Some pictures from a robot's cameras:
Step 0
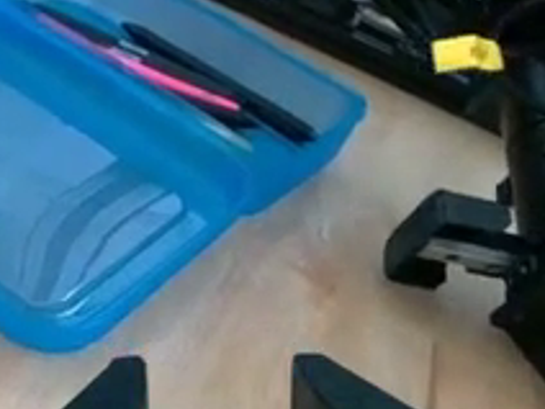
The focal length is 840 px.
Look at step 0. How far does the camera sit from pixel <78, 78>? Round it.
0.39 m
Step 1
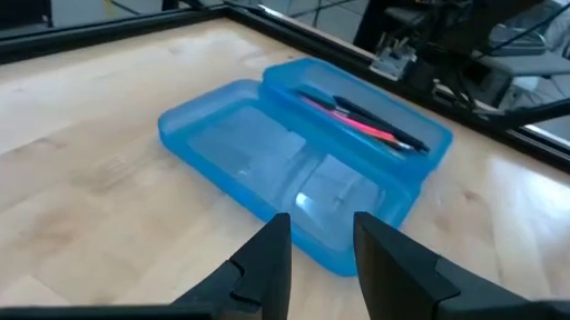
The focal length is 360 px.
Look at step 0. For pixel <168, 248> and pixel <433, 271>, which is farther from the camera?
pixel <433, 271>
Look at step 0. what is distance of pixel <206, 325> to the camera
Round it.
0.32 m
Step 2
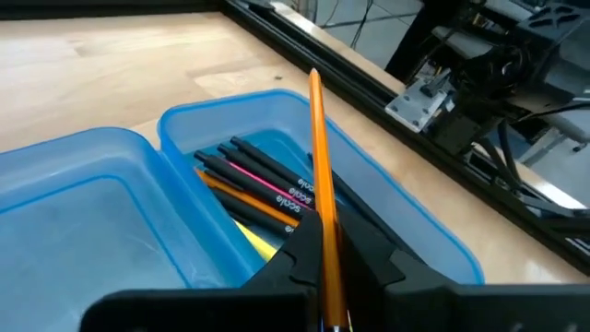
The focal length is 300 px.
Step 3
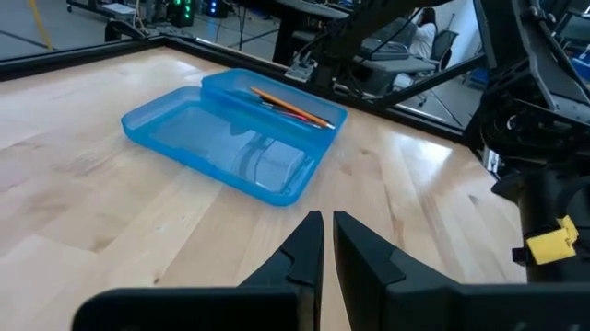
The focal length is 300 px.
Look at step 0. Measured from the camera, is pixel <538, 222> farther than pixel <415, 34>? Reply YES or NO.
NO
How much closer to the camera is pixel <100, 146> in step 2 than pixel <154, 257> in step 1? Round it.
0.05 m
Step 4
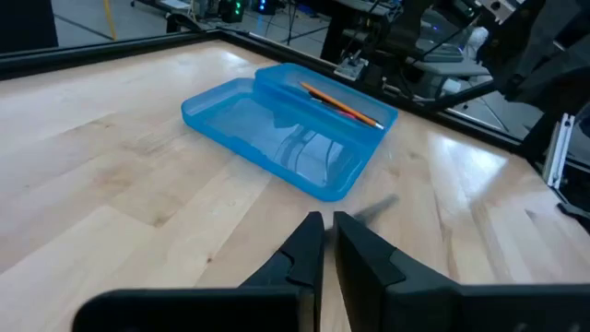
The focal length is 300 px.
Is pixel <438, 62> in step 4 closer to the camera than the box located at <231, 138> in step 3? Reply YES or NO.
NO
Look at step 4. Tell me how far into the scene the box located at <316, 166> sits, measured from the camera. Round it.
0.35 m
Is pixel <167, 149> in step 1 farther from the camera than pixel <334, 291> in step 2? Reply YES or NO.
YES
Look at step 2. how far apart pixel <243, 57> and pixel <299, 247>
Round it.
0.37 m
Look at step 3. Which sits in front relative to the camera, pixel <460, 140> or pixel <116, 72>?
pixel <116, 72>
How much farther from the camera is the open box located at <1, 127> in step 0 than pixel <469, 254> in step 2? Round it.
0.15 m
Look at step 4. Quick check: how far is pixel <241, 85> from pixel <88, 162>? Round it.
0.24 m
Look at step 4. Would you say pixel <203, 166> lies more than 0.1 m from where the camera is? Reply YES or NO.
YES
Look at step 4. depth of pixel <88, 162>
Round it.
0.26 m
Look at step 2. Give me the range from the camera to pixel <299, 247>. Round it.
0.08 m
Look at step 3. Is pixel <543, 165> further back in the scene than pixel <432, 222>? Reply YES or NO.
NO
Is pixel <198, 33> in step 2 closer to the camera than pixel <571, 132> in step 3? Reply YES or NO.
NO
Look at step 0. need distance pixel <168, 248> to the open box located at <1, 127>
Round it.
0.10 m
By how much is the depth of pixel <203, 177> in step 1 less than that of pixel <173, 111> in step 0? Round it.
0.07 m
